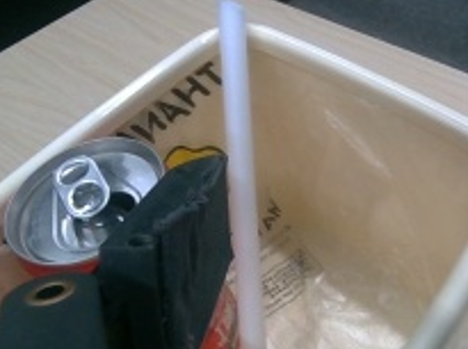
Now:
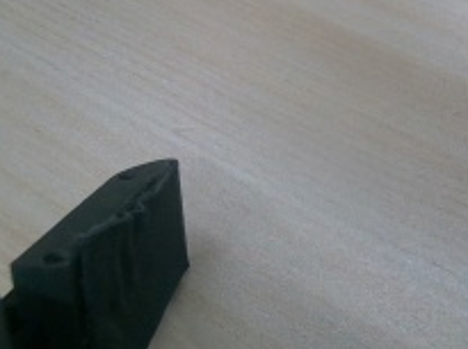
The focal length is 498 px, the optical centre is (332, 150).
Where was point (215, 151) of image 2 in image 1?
out of view
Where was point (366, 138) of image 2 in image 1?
out of view
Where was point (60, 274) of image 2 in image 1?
on the gripper
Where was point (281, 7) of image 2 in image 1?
out of view
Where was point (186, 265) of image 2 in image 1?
on the gripper
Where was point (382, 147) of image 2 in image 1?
out of view
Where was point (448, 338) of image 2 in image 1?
out of view
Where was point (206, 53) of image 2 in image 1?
out of view
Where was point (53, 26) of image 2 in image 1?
out of view
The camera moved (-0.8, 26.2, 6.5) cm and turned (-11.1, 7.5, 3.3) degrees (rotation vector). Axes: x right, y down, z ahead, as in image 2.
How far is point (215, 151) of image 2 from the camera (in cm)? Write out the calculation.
Same point in image 1: out of view, so can't triangulate
Depth ≈ 11.6 cm
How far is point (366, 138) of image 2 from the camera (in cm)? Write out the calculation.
Same point in image 1: out of view, so can't triangulate
Depth ≈ 11.8 cm
